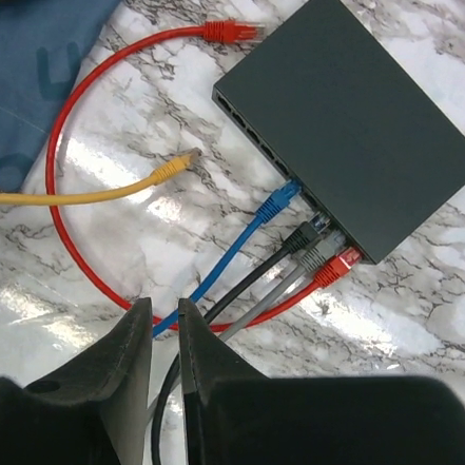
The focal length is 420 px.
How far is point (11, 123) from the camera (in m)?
0.284
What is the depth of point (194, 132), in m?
0.293
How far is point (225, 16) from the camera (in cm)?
29.3
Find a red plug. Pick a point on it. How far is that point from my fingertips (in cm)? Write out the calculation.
Where the fingertips would meet: at (164, 310), depth ≈ 14.9 cm
Red plug: at (226, 32), depth ≈ 28.1 cm
Ahead = object depth - fingertip depth = 28.1 - 14.9 = 13.2 cm
Right of the fingertips ≈ 3.7 cm
Down from the fingertips ≈ -17.2 cm
Straight-line distance = √(ahead² + right² + down²) = √(13.2² + 3.7² + (-17.2)²) = 22.0 cm
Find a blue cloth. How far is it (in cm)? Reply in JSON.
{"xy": [17, 50], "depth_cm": 28.0}
